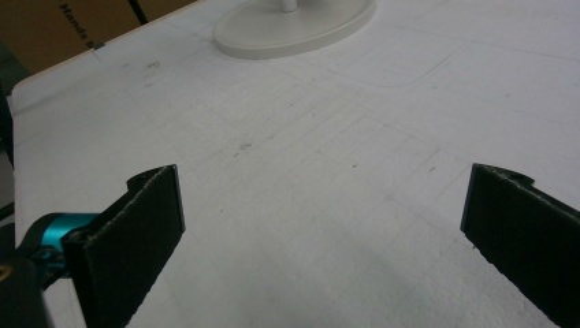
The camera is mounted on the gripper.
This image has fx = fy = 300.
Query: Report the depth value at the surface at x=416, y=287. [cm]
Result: roughly 12.8 cm
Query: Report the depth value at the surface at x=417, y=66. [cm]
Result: roughly 24.6 cm
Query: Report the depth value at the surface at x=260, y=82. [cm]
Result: roughly 28.3 cm
